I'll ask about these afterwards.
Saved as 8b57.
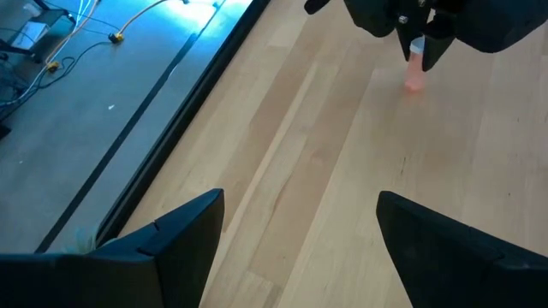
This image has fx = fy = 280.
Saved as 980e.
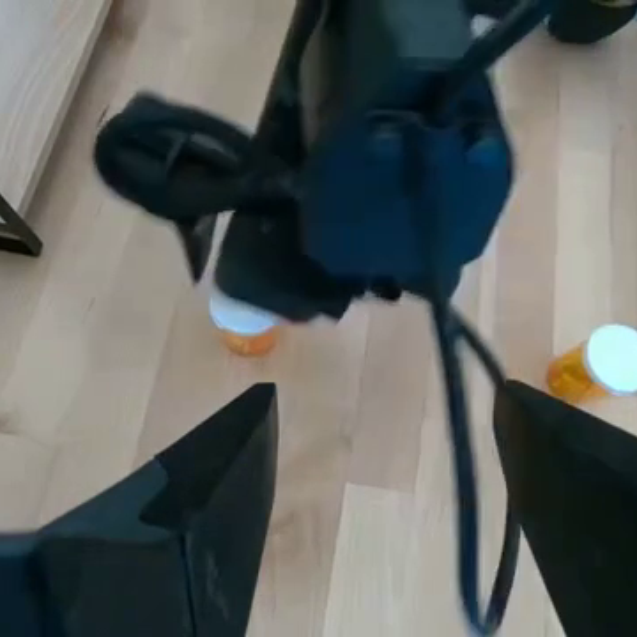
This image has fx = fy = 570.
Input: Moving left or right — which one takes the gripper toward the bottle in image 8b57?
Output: Right
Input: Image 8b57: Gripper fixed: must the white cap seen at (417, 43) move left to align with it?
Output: Yes
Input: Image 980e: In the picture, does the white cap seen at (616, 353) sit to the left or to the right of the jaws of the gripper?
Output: Right
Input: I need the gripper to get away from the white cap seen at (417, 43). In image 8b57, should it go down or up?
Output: Down
